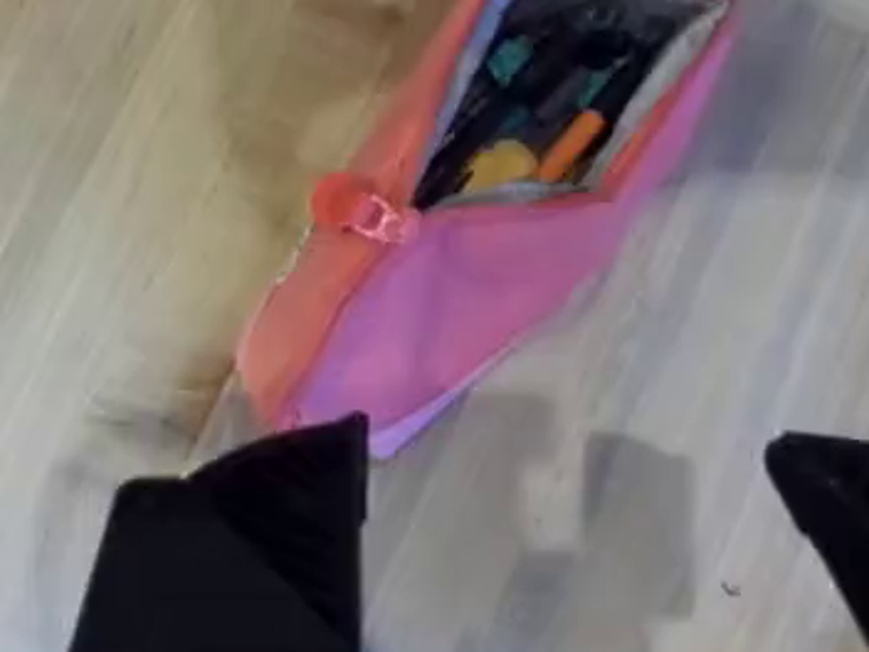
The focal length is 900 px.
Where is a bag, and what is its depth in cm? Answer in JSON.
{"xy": [415, 290], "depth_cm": 28.4}
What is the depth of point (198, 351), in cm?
36.6
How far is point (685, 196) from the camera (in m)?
0.381
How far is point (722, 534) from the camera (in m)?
0.366
